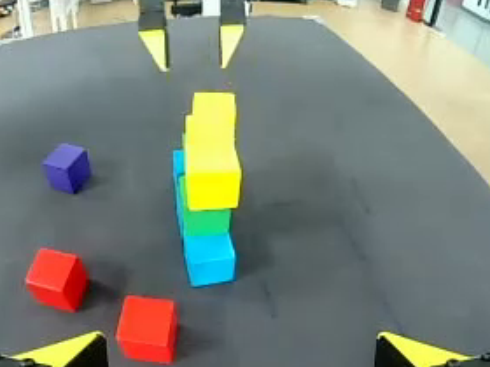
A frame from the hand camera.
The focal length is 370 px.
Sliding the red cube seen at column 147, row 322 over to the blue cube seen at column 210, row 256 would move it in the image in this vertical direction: up.
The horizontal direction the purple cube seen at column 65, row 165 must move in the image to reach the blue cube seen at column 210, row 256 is right.
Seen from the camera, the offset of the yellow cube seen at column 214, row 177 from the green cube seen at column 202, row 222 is 1.1 centimetres to the right, 2.7 centimetres up and 2.9 centimetres back.
